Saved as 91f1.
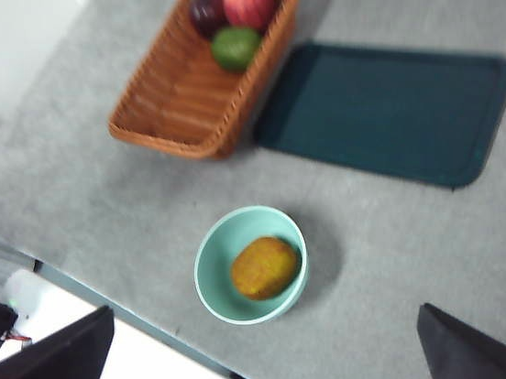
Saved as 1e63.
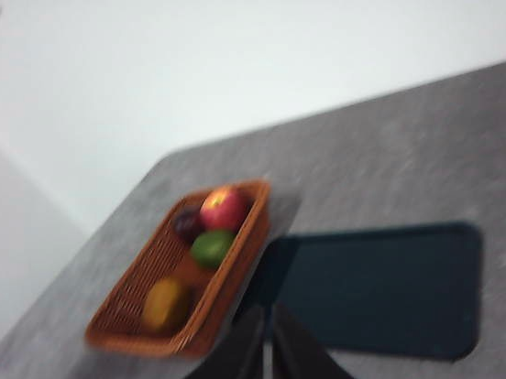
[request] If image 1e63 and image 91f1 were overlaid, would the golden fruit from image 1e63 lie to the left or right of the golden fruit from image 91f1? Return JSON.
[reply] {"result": "left"}
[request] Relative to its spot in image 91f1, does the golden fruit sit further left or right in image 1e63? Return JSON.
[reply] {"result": "left"}
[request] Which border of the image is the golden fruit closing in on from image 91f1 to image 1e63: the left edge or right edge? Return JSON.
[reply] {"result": "left edge"}
